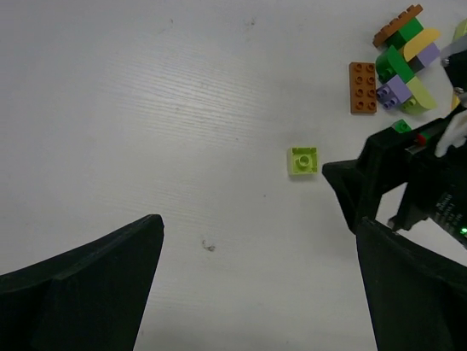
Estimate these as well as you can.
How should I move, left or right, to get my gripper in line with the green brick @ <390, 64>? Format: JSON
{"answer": "right"}

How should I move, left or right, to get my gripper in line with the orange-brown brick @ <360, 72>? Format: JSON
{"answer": "right"}

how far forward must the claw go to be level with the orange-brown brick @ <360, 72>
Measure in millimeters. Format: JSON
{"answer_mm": 290}

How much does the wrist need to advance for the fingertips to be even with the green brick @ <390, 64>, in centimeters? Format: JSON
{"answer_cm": 28.3}

